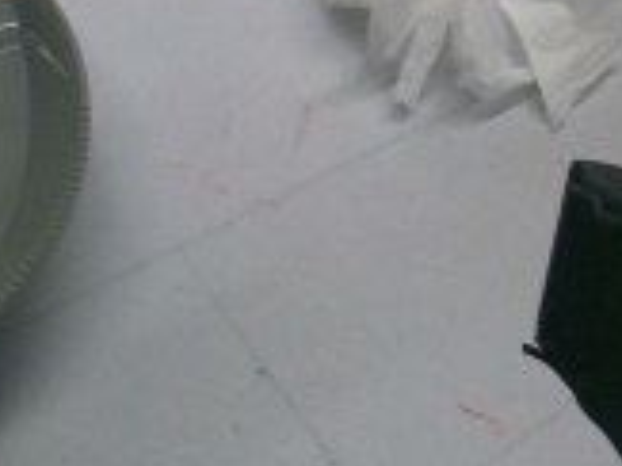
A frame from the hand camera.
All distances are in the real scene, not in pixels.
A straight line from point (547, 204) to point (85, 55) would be 146 millimetres long.
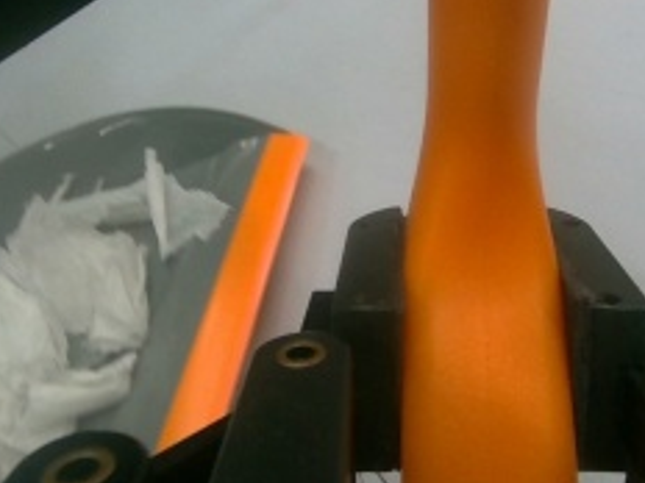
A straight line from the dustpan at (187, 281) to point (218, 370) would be 60 millimetres long.
